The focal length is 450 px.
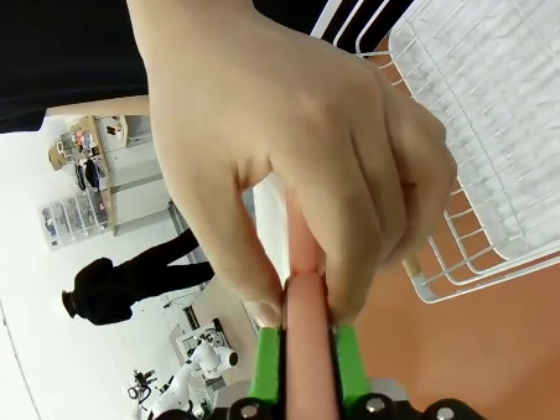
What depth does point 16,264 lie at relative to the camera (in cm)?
475.1

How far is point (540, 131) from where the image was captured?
1.294 feet

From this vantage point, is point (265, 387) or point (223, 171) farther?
point (223, 171)

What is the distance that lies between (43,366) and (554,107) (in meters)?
5.410

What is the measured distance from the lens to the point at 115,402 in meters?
4.624

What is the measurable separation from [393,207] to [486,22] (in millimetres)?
349

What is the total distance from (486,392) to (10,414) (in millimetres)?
5334

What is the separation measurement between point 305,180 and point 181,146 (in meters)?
0.055

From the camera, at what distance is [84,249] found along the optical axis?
5125 millimetres

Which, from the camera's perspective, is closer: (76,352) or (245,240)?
(245,240)

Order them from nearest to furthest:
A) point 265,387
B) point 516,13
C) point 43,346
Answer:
point 265,387
point 516,13
point 43,346

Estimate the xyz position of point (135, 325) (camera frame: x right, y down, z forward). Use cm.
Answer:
(-174.1, 134.2, 505.2)

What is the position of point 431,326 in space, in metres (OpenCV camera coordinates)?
(0.227, 0.174, 0.631)

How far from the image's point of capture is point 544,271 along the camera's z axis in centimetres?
43.0

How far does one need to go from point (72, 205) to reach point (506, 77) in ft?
18.052

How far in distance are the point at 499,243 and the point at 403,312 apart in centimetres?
25.0

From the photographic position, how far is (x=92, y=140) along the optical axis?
4.717 metres

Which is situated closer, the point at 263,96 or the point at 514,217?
the point at 263,96

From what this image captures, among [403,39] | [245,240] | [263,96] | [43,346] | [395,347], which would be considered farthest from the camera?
[43,346]

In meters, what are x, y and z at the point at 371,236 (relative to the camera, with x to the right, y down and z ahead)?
(0.035, 0.010, 0.172)

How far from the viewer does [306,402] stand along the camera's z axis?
112 millimetres

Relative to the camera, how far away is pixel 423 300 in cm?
61.1

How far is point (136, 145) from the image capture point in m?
4.638
